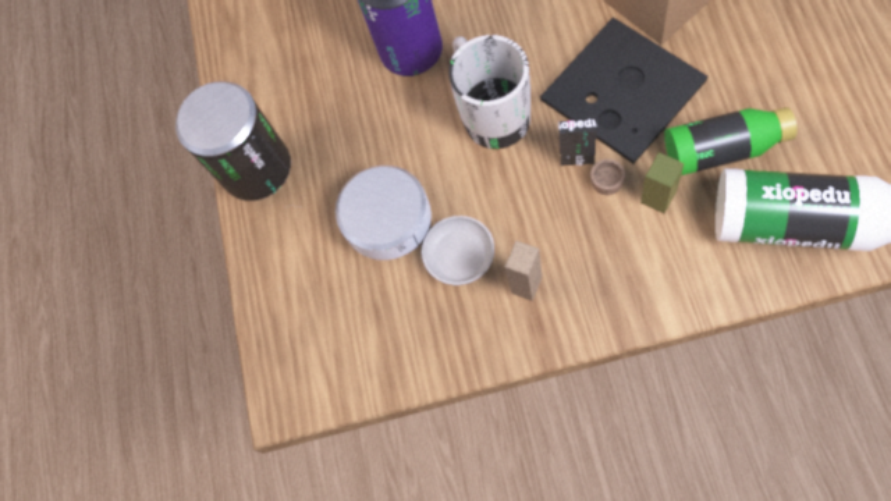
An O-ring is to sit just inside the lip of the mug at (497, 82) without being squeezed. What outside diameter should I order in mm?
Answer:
63
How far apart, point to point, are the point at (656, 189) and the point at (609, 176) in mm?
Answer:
64
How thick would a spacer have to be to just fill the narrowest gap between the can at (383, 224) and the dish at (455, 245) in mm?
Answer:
4
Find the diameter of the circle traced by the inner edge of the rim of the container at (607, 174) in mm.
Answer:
25
